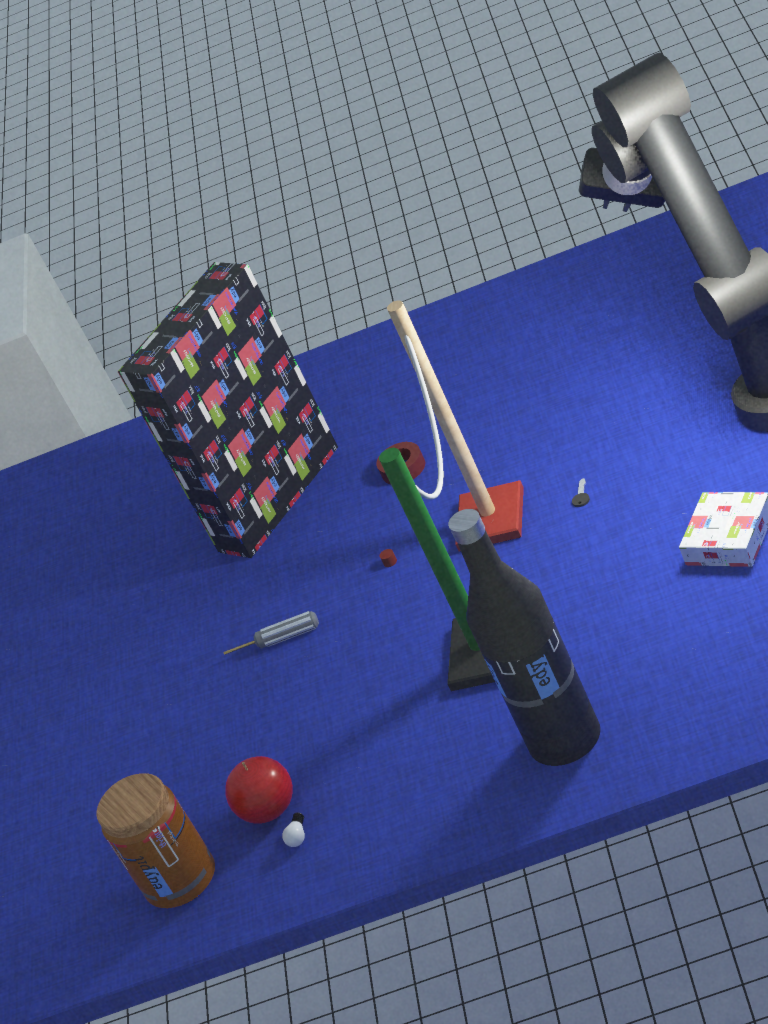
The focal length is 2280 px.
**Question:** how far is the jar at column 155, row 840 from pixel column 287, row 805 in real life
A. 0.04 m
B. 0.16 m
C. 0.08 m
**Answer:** B.

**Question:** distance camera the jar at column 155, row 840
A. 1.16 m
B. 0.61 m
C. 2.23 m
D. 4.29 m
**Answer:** C.

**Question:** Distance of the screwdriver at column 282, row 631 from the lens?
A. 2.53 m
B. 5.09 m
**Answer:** A.

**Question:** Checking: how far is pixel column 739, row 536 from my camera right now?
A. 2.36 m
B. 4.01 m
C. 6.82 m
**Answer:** A.

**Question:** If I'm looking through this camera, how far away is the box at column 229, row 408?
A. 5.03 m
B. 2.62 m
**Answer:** B.

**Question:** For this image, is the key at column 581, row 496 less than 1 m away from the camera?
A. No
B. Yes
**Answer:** A.

